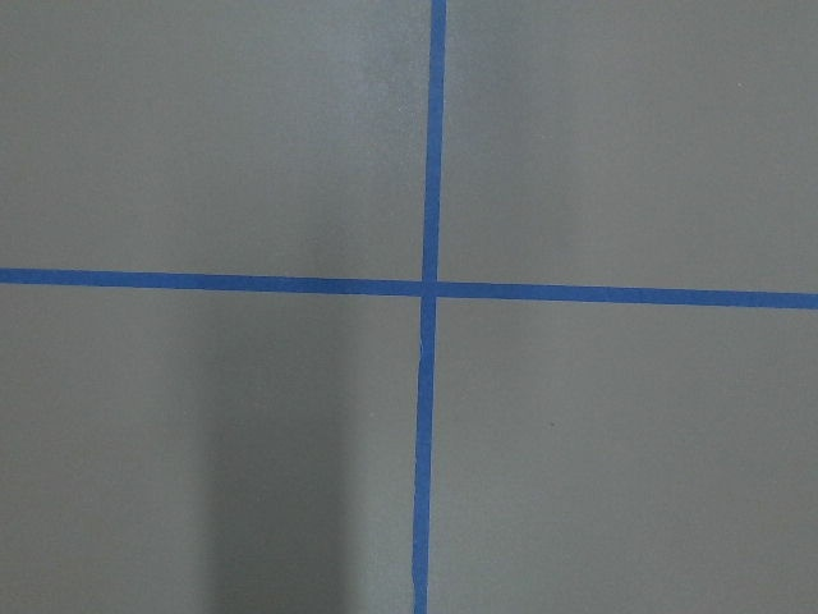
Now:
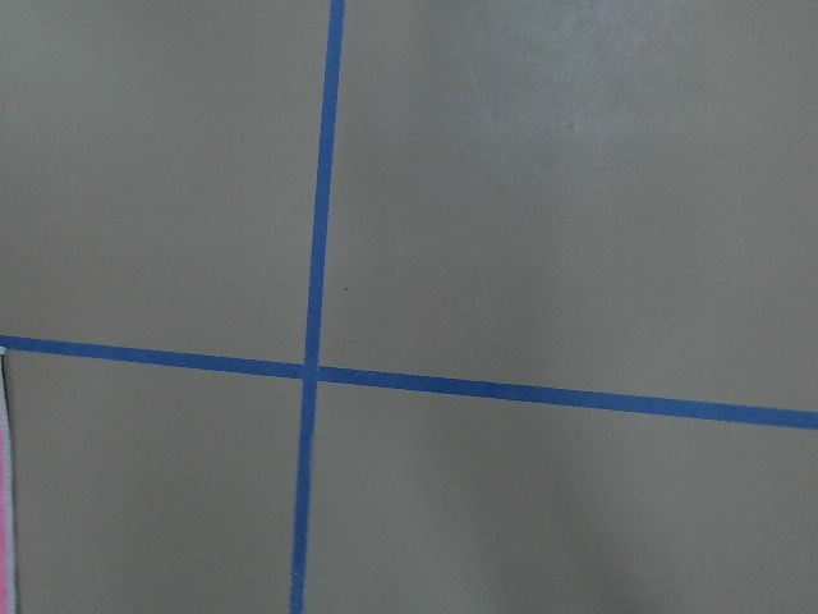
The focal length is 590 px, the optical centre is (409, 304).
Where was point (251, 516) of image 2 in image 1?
out of view
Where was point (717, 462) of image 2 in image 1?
[155, 330]
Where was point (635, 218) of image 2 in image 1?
[91, 116]
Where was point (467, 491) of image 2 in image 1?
out of view
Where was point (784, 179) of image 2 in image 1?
[210, 87]
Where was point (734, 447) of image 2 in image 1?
[169, 315]
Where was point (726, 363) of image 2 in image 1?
[163, 243]
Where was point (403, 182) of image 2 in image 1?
out of view
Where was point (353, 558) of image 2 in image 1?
out of view
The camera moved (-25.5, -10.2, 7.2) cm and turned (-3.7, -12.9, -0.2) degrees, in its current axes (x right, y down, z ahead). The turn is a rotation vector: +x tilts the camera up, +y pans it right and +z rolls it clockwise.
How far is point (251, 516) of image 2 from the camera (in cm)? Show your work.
Match in image 1: out of view, so can't triangulate
Estimated depth ~ 40.2 cm
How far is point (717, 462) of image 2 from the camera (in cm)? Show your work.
Match in image 1: (155, 330)
Lens distortion: small
With the camera's turn undone = (155, 330) rotated by (3.7, 12.9, 0.2) degrees = (301, 291)
Disparity in x = 301 - 717 = -416 px
Pixels from centre = 301 - 409 = -108 px
Depth = (focal length * move right - pixels from centre * move ahead) / disparity = (590 * (-25.5) - (-108) * 7.2) / (-416) = (-15045 - (-777.6)) / (-416) = -14267.4 / (-416) = 34.3 cm
